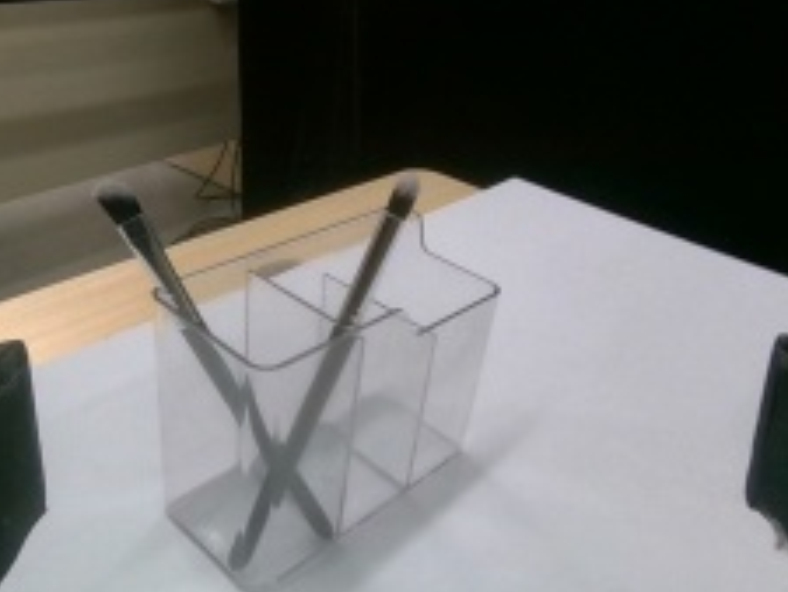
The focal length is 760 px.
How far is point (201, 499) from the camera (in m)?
0.272
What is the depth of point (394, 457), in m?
0.296
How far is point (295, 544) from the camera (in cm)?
27.4
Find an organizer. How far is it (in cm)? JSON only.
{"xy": [309, 415], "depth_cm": 24.3}
